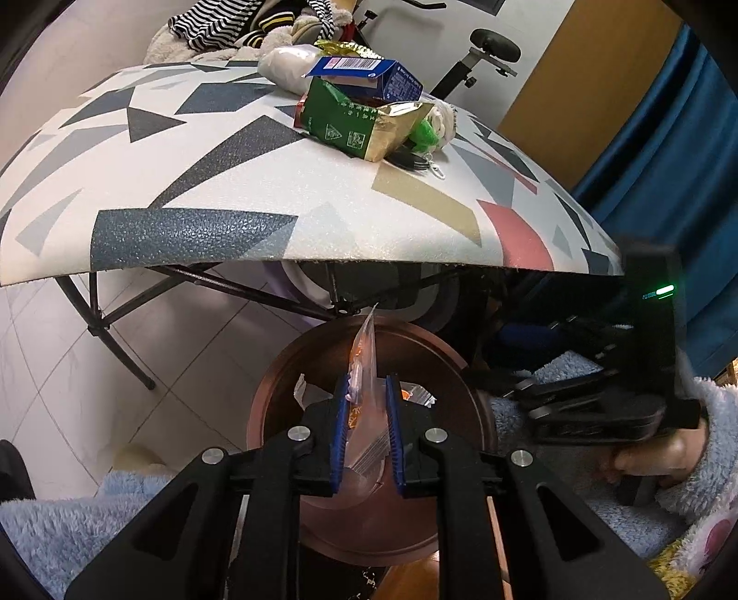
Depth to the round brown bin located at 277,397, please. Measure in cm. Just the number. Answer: 25.3
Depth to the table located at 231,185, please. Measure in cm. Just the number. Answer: 13.8
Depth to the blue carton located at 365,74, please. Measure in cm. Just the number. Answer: 17.2
